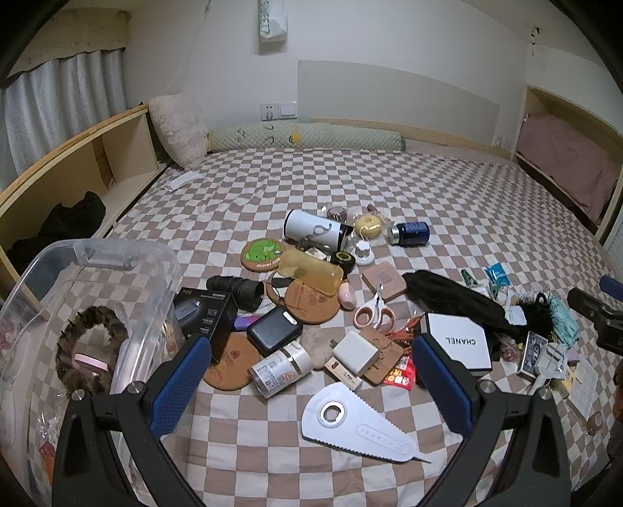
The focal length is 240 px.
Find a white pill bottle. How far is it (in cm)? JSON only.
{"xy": [280, 369], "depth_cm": 28.3}
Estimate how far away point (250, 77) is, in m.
0.801
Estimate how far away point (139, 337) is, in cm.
13.3
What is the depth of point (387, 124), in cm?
98.6
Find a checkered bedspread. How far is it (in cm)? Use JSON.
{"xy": [350, 183], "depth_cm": 72.3}
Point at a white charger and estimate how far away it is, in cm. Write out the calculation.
Location: (356, 353)
Edge pixels: (344, 366), (367, 340)
Size in the image = √((367 - 344)² + (366 - 340)²) = 35 px
Actual size ≈ 4.6 cm
Distance from the camera = focal length · actual size / size in the image = 240 · 4.6 / 35 = 31.5 cm
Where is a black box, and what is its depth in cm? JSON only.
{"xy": [206, 316], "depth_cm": 31.9}
